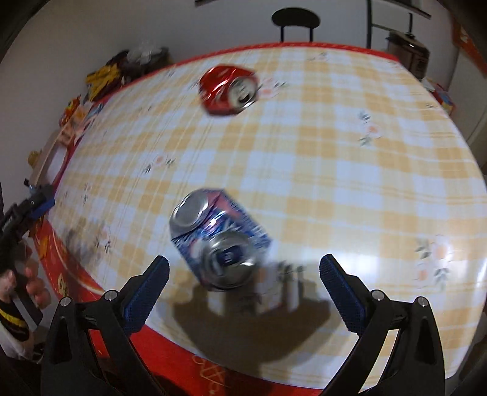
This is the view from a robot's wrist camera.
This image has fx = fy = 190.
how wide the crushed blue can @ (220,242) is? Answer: about 8.6 cm
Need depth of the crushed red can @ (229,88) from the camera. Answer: about 22.3 cm
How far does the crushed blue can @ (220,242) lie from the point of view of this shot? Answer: about 16.7 cm
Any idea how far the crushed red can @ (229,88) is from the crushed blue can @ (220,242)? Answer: about 20.1 cm
